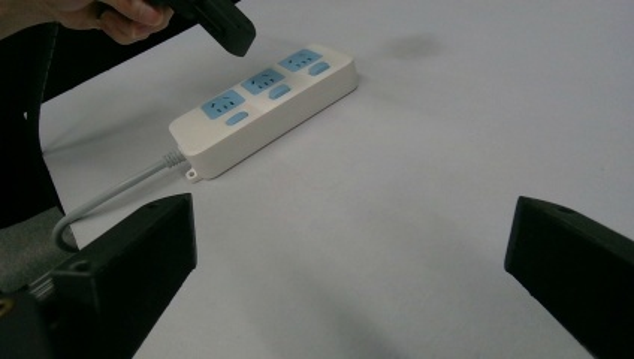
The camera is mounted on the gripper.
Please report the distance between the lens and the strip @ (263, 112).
The distance between the lens and the strip @ (263, 112) is 26.0 centimeters.
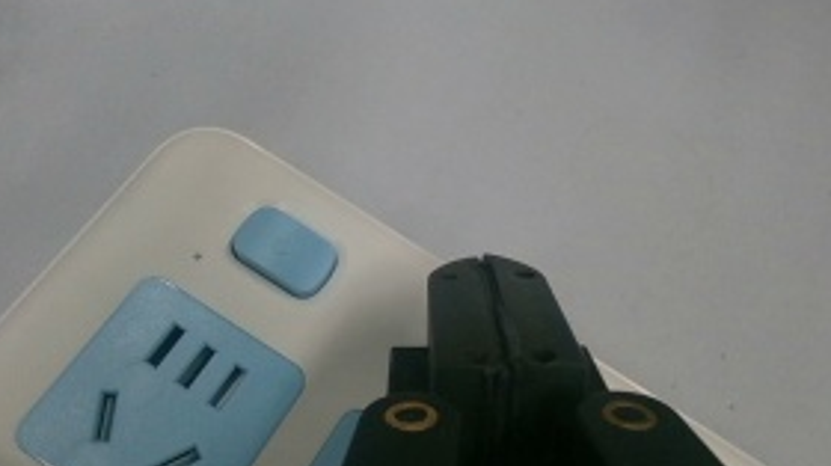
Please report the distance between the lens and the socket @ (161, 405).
The distance between the lens and the socket @ (161, 405) is 10.8 centimeters.
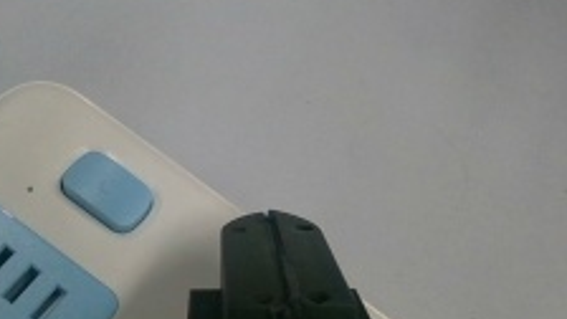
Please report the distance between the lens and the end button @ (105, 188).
The distance between the lens and the end button @ (105, 188) is 11.5 centimeters.
